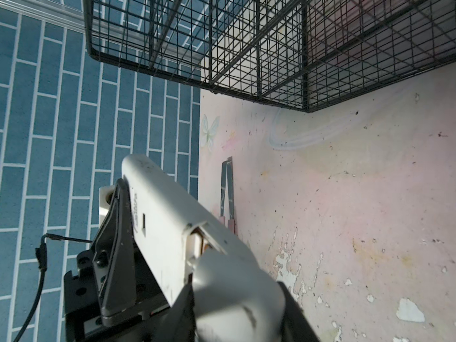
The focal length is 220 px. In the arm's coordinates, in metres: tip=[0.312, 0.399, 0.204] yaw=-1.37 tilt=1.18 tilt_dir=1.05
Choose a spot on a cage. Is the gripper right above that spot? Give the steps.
Cage: pixel (292, 35)
Going straight down, the gripper lands at: (427, 254)
Gap right in the image ≈ -0.120 m
Gap up in the image ≈ 0.279 m
Image right, in the arm's axes = (cos(yaw), sin(yaw)) = (cos(-1.37), sin(-1.37)) = (0.199, -0.980)
Image up, in the arm's axes = (-sin(yaw), cos(yaw)) = (0.980, 0.199)
Move = gap right × image right + gap up × image up = -0.120 × (0.199, -0.980) + 0.279 × (0.980, 0.199) = (0.250, 0.173) m
Target = tip + move = (0.312, 0.399) + (0.250, 0.173) = (0.562, 0.572) m
Distance to move = √(0.250² + 0.173²) = 0.304 m
Lined up (within 0.02 m)? 0.304 ≥ 0.02, so no
